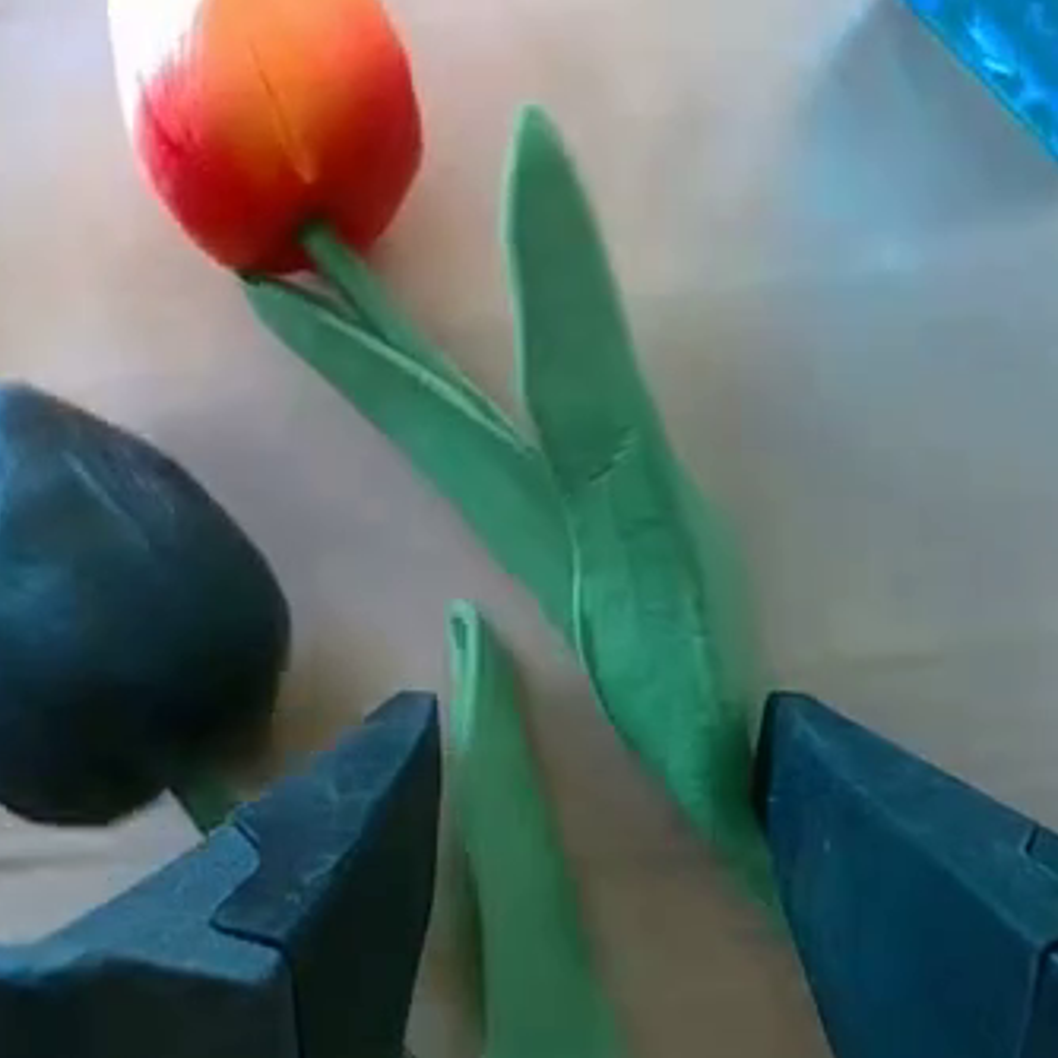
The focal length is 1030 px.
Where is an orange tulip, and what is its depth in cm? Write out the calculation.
Location: (277, 118)
Opposite edges: (131, 133), (419, 133)
Size in pixels = 419 - 131 = 288 px
Real size ~ 3.2 cm
Depth = focal length * real size / size in pixels = 1030 * 3.2 / 288 = 11.4 cm
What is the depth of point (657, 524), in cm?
11.4
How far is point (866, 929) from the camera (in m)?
0.081
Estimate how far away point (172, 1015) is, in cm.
4.0
